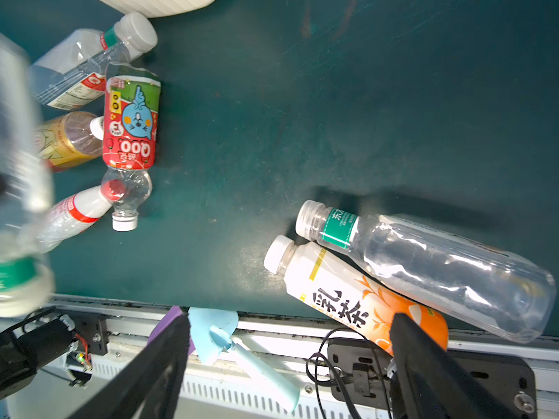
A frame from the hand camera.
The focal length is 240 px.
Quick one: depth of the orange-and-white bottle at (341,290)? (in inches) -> ~9.3in
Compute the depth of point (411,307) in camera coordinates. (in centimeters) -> ~23.1cm
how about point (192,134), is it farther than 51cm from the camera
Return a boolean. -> False
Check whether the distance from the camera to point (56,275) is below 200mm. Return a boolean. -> False
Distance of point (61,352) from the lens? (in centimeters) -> ~45.3cm
